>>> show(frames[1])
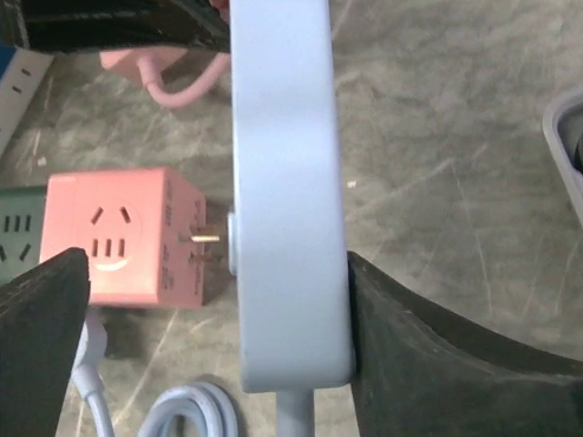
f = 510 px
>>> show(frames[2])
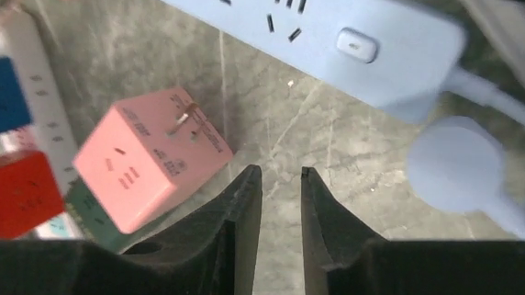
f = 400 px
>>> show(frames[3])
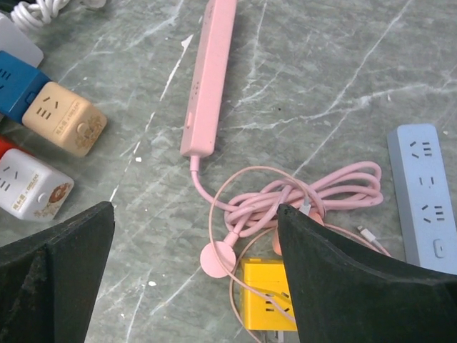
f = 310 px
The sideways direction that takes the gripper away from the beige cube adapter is right.
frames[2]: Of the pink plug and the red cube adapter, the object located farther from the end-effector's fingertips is the red cube adapter.
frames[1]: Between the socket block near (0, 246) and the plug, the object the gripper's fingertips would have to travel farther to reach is the socket block.
